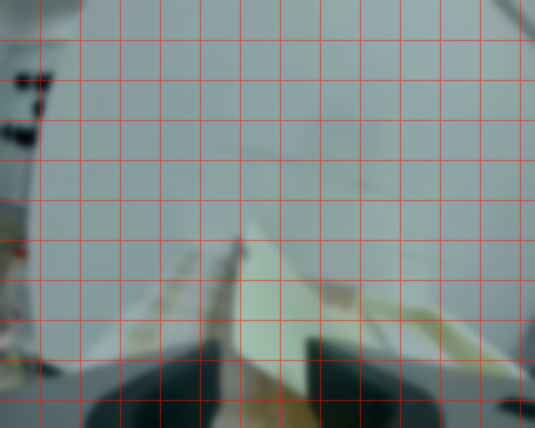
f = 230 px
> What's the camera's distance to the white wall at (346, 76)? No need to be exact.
0.56 m.
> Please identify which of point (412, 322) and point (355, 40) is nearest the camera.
Point (412, 322).
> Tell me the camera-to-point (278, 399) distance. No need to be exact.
0.20 m.
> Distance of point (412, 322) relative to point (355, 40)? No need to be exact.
0.76 m.
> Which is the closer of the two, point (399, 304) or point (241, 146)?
Point (399, 304).
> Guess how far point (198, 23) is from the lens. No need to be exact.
0.52 m.
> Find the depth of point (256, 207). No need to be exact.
0.59 m.
